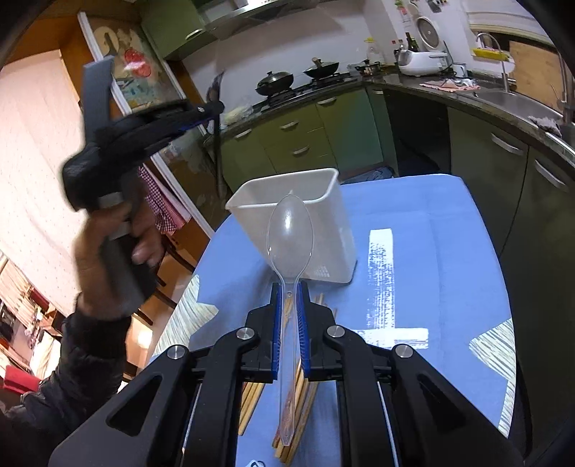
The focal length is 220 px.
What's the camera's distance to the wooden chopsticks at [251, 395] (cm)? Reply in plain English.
Looks like 23.7 cm.
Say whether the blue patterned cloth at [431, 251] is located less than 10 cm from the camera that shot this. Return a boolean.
false
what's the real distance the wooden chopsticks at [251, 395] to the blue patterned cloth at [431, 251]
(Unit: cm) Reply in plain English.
32.9 cm or so.
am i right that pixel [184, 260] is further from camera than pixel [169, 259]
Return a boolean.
false
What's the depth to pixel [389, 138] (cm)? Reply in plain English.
Around 130.1 cm.
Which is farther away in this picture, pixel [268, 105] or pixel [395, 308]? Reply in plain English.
That would be pixel [268, 105].
